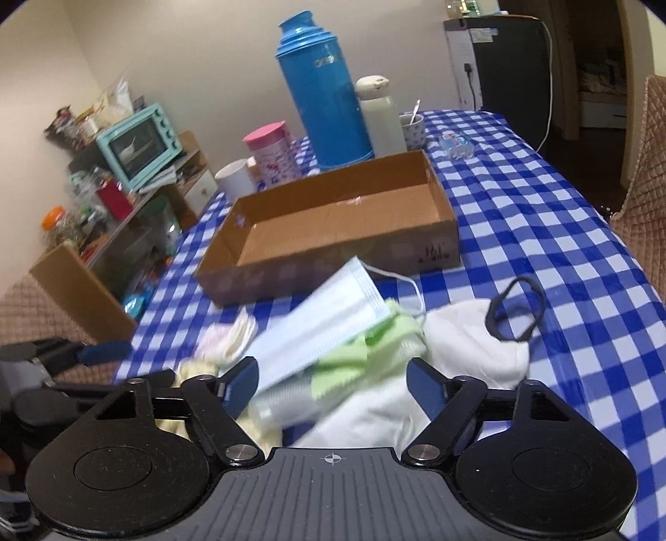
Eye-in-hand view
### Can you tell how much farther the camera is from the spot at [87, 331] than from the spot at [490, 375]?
583 millimetres

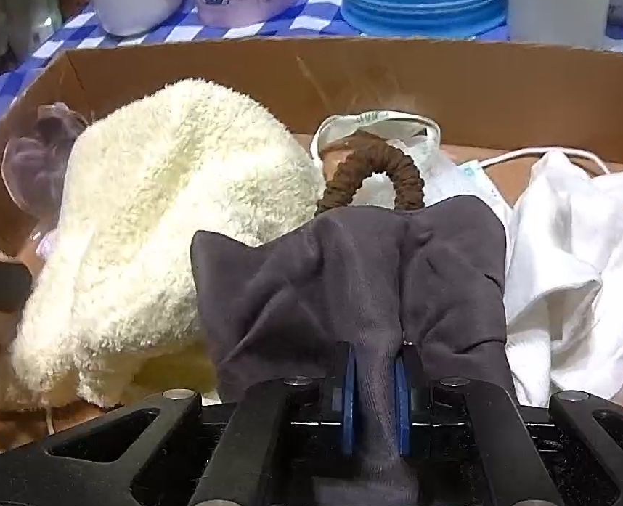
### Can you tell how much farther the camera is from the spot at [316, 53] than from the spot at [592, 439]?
178 millimetres

